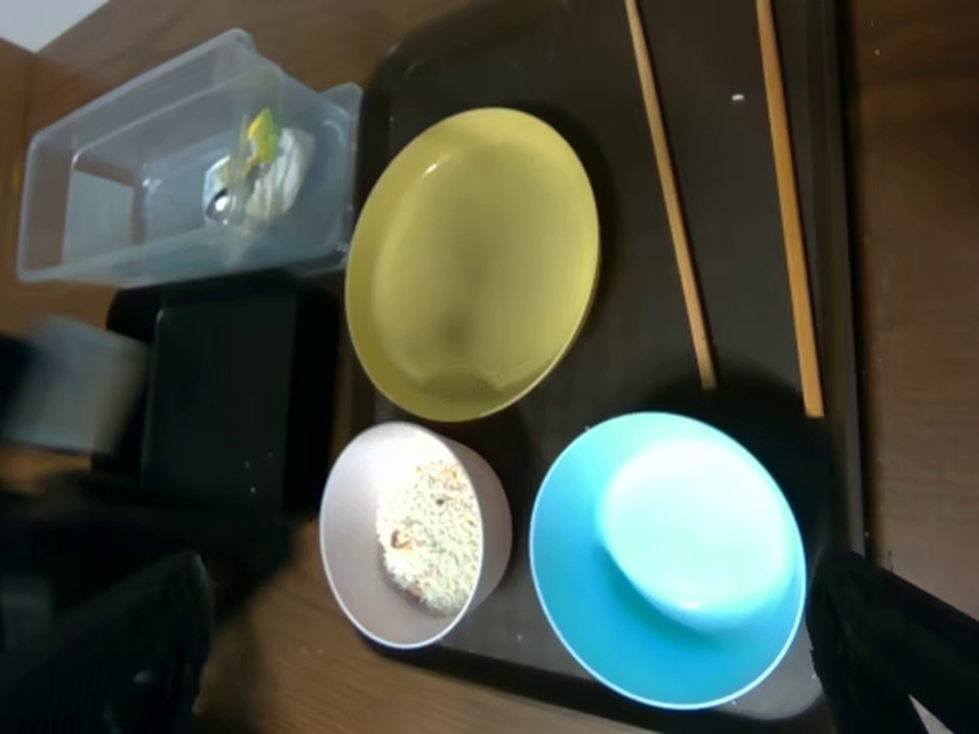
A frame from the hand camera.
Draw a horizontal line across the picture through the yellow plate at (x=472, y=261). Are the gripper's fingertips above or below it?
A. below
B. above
A.
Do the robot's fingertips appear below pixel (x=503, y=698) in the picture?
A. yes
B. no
B.
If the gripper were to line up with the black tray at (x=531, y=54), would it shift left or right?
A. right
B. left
A.
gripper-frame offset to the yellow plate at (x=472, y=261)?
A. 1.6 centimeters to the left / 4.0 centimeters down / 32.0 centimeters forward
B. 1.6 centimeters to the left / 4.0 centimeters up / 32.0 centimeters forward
A.
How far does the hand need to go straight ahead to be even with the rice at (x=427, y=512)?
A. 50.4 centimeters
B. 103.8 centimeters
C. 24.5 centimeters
C.
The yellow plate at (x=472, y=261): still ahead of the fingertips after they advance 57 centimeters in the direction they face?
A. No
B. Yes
A.
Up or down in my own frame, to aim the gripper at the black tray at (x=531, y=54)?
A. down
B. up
B.
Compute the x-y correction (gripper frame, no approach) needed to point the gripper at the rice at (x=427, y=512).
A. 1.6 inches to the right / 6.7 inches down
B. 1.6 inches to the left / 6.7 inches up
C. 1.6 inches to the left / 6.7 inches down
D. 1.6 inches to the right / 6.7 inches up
C.
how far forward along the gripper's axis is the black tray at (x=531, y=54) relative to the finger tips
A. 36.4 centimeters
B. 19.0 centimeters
A.
